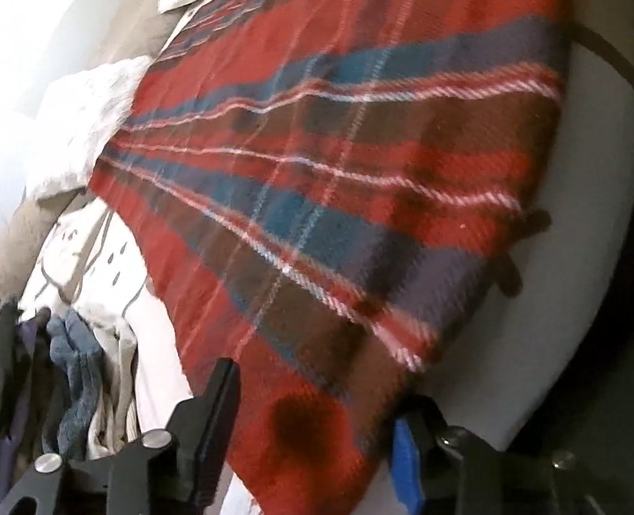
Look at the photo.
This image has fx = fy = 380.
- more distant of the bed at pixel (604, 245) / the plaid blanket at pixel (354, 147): the plaid blanket
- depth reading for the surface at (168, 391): 20.6 cm
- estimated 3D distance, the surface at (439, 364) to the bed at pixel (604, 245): 6.8 cm
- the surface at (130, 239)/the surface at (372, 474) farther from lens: the surface at (130, 239)
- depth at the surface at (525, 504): 5.6 cm
